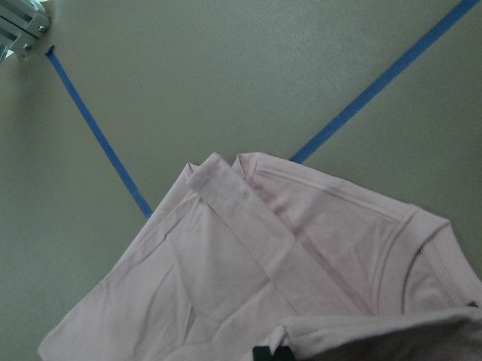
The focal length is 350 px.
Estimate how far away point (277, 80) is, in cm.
31.4
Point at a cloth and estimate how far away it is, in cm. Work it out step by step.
Location: (260, 241)
Edges: (257, 153), (260, 339)
Apparent size = sqrt((260 - 257)^2 + (339 - 153)^2) = 186 px
Real size ≈ 15.5 cm
Distance from the camera = focal length * real size / apparent size = 350 * 15.5 / 186 = 29.2 cm
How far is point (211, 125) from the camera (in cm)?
33.7
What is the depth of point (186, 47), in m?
0.37
